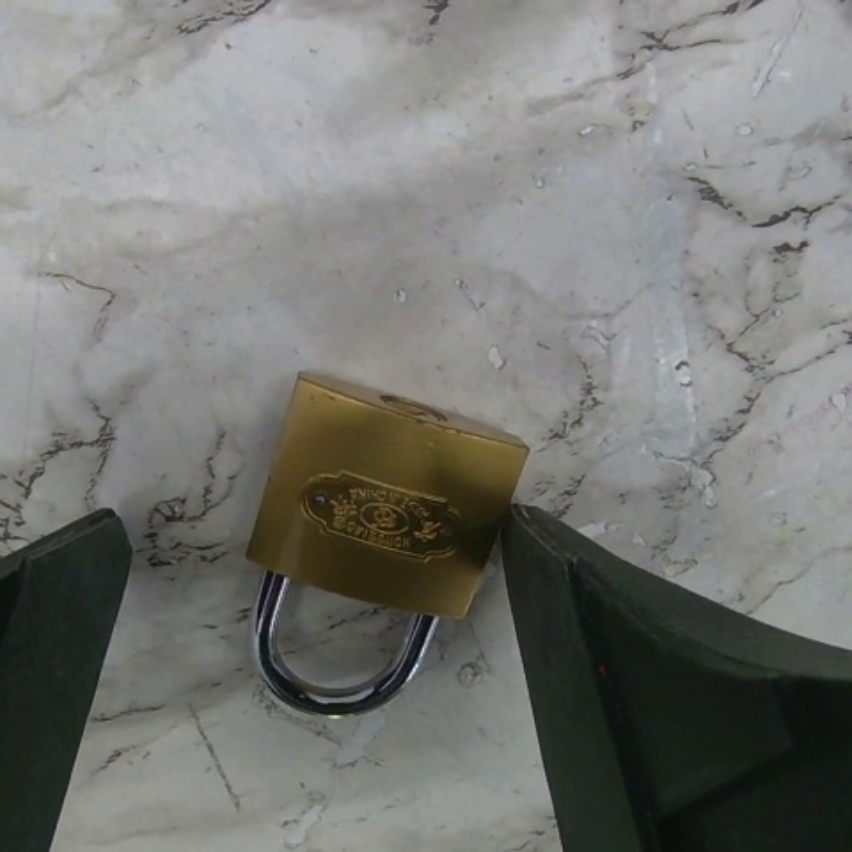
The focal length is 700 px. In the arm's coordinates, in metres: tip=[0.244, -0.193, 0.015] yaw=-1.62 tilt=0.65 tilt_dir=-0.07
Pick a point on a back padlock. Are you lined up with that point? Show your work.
Back padlock: at (389, 489)
Spot straight below the gripper: (313, 521)
Offset right in the image: about 0.014 m
Offset up in the image: about 0.012 m
Image right, in the arm's axes = (cos(yaw), sin(yaw)) = (cos(-1.62), sin(-1.62)) = (-0.049, -0.999)
Image up, in the arm's axes = (-sin(yaw), cos(yaw)) = (0.999, -0.049)
Move = offset right * image right + offset up * image up = 0.014 * (-0.049, -0.999) + 0.012 * (0.999, -0.049) = (0.011, -0.015) m
Goal = tip + move = (0.244, -0.193) + (0.011, -0.015) = (0.255, -0.208) m
Distance to move = sqrt(0.011^2 + (-0.015)^2) = 0.019 m
Lined up (within 0.02 m)? 0.019 < 0.02, so yes
